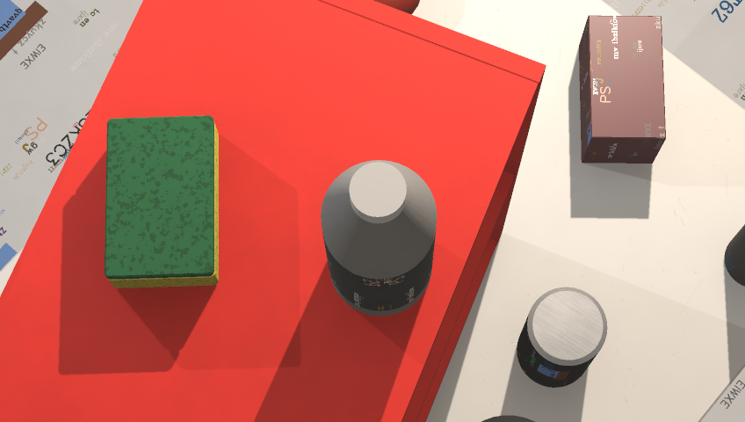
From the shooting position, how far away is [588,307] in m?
1.271

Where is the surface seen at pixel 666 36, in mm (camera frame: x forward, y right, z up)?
(2170, 414, 245)

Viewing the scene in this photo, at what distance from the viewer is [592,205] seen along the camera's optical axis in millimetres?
1421

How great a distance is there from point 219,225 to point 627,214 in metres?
0.552

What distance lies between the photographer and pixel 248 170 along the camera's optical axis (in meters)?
0.987

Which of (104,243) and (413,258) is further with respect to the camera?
(104,243)

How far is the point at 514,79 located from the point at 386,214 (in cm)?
23.4

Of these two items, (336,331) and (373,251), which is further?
(336,331)

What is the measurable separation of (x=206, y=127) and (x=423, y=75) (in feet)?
0.484

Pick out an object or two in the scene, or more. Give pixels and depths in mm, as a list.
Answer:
- sponge [162,202]: 949 mm
- box [621,90]: 1371 mm

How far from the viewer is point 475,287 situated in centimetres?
138.9

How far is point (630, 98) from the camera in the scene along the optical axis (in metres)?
1.369

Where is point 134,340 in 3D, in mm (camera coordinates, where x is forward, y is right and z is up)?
(958, -148, -81)

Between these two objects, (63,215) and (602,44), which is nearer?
(63,215)

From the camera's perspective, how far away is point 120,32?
218.3 cm

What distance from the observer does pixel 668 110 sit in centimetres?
144.5

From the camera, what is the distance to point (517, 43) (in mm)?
1465

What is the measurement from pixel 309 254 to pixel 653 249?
20.81 inches
